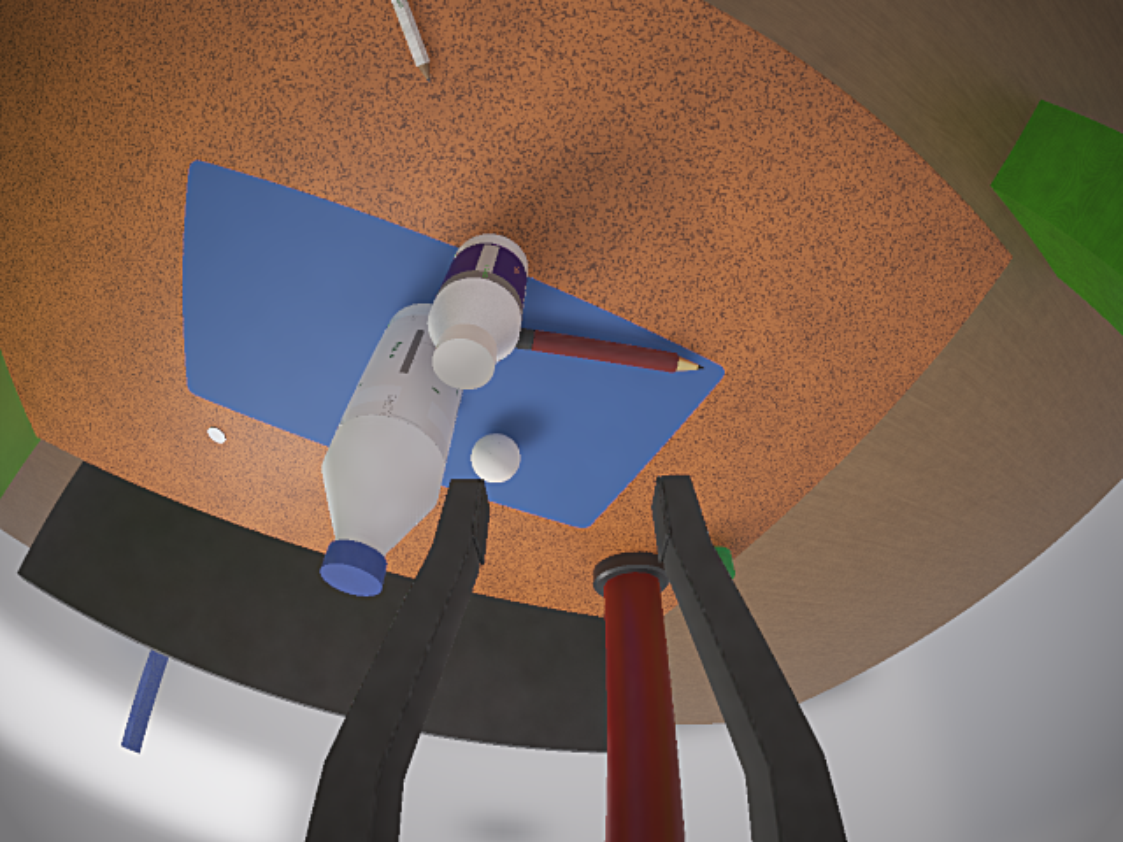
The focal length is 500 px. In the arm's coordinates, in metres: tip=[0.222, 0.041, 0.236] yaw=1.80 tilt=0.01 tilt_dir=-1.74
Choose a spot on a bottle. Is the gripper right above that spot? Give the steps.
Bottle: pixel (478, 311)
Spot straight below the gripper: (567, 245)
Gap right in the image ≈ -0.043 m
Gap up in the image ≈ 0.003 m
Image right, in the arm's axes = (cos(yaw), sin(yaw)) = (cos(1.80), sin(1.80)) = (-0.227, 0.974)
Image up, in the arm's axes = (-sin(yaw), cos(yaw)) = (-0.974, -0.227)
Move = gap right × image right + gap up × image up = -0.043 × (-0.227, 0.974) + 0.003 × (-0.974, -0.227) = (0.007, -0.043) m
Target = tip + move = (0.222, 0.041) + (0.007, -0.043) = (0.229, -0.002) m
Distance to move = √(0.007² + (-0.043)²) = 0.044 m
Lined up (within 0.02 m)? 0.044 ≥ 0.02, so no
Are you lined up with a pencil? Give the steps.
Pencil: pixel (413, 37)
Spot straight below the gripper: (567, 245)
Gap right in the image ≈ -0.079 m
Gap up in the image ≈ 0.137 m
Image right, in the arm's axes = (cos(yaw), sin(yaw)) = (cos(1.80), sin(1.80)) = (-0.227, 0.974)
Image up, in the arm's axes = (-sin(yaw), cos(yaw)) = (-0.974, -0.227)
Move = gap right × image right + gap up × image up = -0.079 × (-0.227, 0.974) + 0.137 × (-0.974, -0.227) = (-0.116, -0.108) m
Target = tip + move = (0.222, 0.041) + (-0.116, -0.108) = (0.106, -0.067) m
Distance to move = √((-0.116)² + (-0.108)²) = 0.158 m
Lined up (within 0.02 m)? 0.158 ≥ 0.02, so no
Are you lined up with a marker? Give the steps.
Marker: pixel (602, 351)
Spot straight below the gripper: (567, 245)
Gap right in the image ≈ 0.023 m
Gap up in the image ≈ -0.072 m
Image right, in the arm's axes = (cos(yaw), sin(yaw)) = (cos(1.80), sin(1.80)) = (-0.227, 0.974)
Image up, in the arm's axes = (-sin(yaw), cos(yaw)) = (-0.974, -0.227)
Move = gap right × image right + gap up × image up = 0.023 × (-0.227, 0.974) + (-0.072) × (-0.974, -0.227) = (0.065, 0.039) m
Target = tip + move = (0.222, 0.041) + (0.065, 0.039) = (0.287, 0.080) m
Distance to move = √(0.065² + 0.039²) = 0.076 m
Lined up (within 0.02 m)? 0.076 ≥ 0.02, so no
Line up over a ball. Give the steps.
Ball: pixel (495, 458)
Spot straight below the gripper: (567, 245)
Gap right in the image ≈ -0.058 m
Gap up in the image ≈ -0.156 m
Image right, in the arm's axes = (cos(yaw), sin(yaw)) = (cos(1.80), sin(1.80)) = (-0.227, 0.974)
Image up, in the arm's axes = (-sin(yaw), cos(yaw)) = (-0.974, -0.227)
Move = gap right × image right + gap up × image up = -0.058 × (-0.227, 0.974) + (-0.156) × (-0.974, -0.227) = (0.165, -0.021) m
Target = tip + move = (0.222, 0.041) + (0.165, -0.021) = (0.387, 0.020) m
Distance to move = √(0.165² + (-0.021)²) = 0.166 m
Lined up before moving (within 0.02 m)? 0.166 ≥ 0.02, so no
